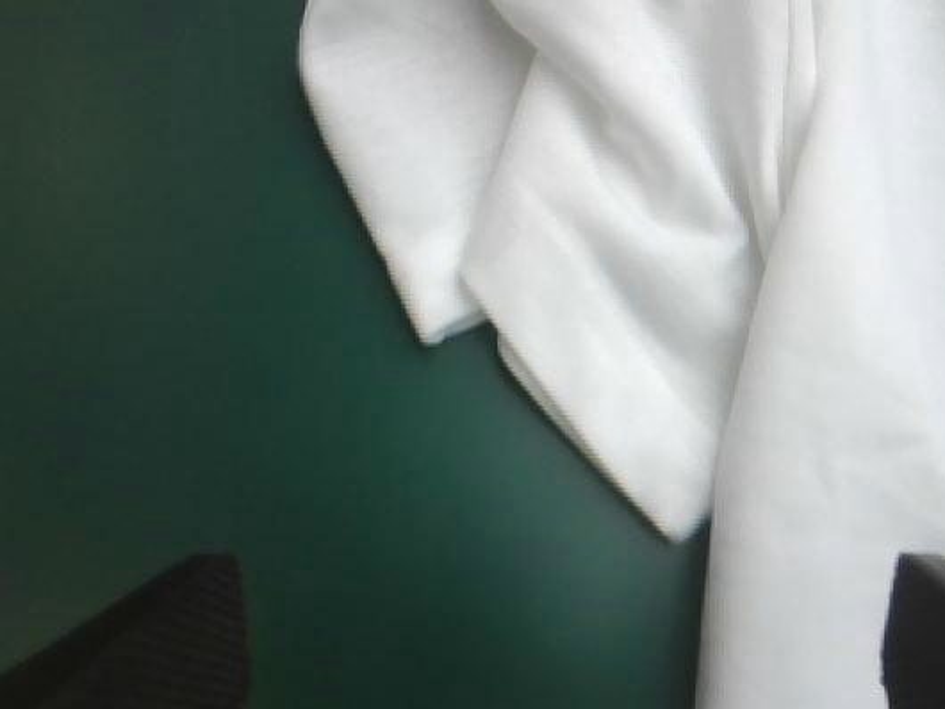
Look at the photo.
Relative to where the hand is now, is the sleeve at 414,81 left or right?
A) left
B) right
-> A
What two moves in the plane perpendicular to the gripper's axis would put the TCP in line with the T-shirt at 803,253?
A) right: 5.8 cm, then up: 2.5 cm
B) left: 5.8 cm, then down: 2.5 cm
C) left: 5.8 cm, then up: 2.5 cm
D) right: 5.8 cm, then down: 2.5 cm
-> A
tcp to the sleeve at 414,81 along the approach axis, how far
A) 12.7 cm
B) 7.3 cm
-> A
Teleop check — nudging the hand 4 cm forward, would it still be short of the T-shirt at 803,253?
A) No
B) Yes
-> B
